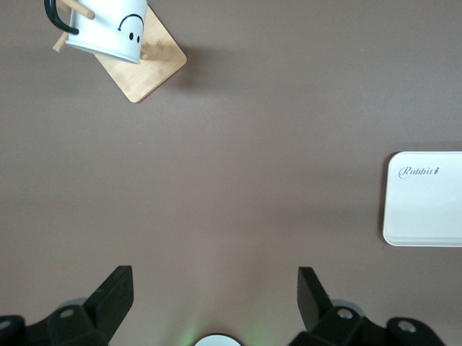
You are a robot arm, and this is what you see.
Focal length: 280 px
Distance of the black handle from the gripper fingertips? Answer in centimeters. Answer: Distance is 33.2 centimeters.
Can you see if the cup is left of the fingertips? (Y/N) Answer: Y
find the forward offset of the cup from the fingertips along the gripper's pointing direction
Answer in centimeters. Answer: About 18.9 centimeters along the axis.
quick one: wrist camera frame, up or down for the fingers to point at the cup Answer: Up.
